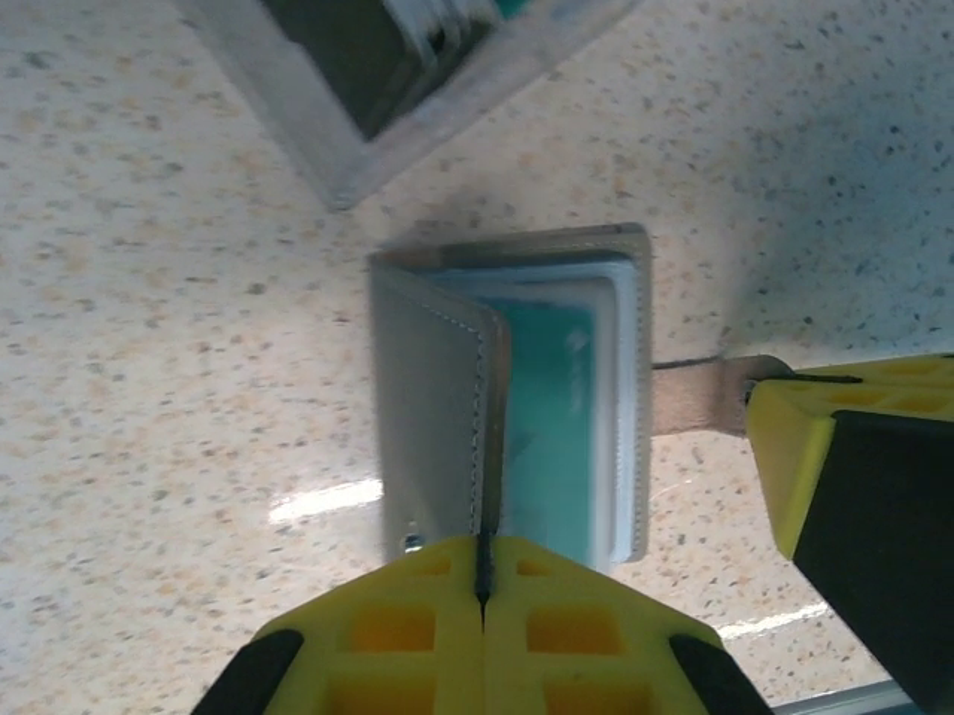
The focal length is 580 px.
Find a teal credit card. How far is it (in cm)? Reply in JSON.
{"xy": [547, 447], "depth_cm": 16.9}
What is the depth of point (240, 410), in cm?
16.9
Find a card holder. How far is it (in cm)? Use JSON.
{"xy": [525, 393], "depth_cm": 16.3}
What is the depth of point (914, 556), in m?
0.10
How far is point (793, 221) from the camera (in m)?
0.17
